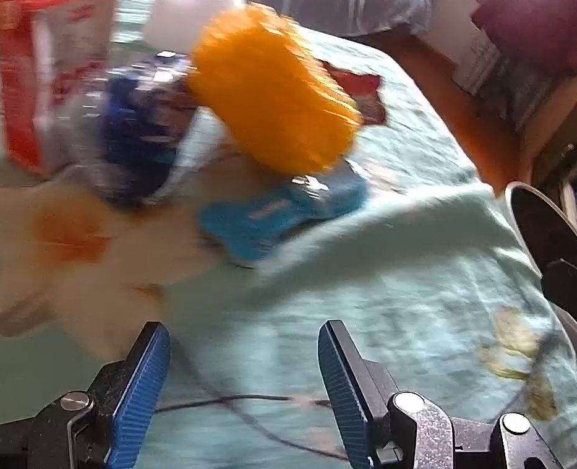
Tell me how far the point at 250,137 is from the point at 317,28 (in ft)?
2.637

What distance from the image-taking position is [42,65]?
113mm

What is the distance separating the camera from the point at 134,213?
0.156 m

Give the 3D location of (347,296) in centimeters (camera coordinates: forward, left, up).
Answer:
(17.0, -2.7, -2.8)

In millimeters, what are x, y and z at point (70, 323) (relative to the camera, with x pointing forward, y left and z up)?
(118, 77, -32)

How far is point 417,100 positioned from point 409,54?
2.114 m

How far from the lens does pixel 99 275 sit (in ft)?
0.438

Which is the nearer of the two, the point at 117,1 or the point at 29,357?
the point at 29,357

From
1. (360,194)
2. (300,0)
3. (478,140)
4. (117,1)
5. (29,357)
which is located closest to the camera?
(29,357)

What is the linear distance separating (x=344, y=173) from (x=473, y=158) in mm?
1584

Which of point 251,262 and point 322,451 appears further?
point 251,262

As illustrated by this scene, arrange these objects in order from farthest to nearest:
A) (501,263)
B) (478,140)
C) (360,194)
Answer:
(478,140), (501,263), (360,194)

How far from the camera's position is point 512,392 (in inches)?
6.60

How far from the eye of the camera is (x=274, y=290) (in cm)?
15.6

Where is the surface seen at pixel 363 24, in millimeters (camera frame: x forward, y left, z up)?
(1043, -249, 644)

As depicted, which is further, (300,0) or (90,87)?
(300,0)

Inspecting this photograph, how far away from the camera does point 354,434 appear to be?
0.081m

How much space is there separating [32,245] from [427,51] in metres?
2.738

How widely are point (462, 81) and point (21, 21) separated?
2557mm

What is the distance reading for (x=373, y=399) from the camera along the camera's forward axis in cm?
8.3

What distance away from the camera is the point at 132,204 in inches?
6.07

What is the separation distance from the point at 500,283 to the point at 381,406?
0.608 ft

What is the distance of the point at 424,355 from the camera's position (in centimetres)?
16.4
